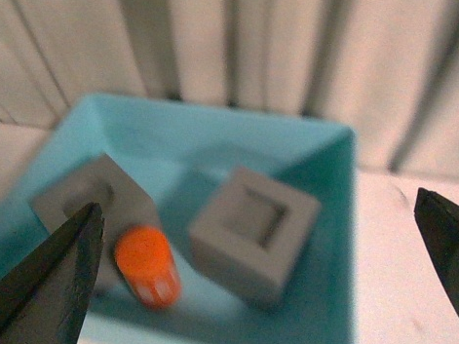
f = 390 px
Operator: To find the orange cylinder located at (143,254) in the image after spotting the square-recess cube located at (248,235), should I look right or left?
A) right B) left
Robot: B
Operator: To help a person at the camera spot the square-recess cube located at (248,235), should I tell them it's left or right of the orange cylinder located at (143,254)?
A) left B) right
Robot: B
